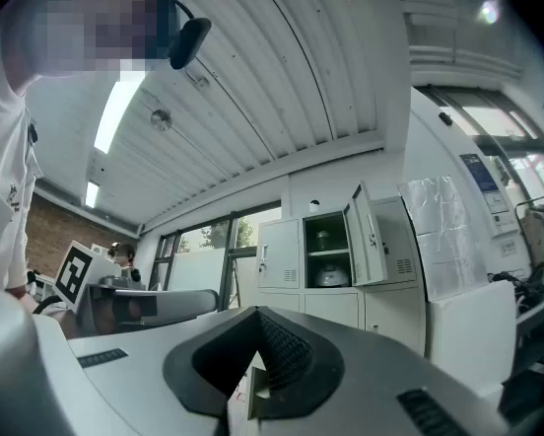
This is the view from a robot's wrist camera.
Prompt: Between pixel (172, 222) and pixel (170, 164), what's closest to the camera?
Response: pixel (170, 164)

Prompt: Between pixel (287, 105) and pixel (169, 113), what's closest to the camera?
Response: pixel (169, 113)

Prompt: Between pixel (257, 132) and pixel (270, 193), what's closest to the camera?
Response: pixel (257, 132)

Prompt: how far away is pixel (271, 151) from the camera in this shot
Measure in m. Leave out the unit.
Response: 1.75

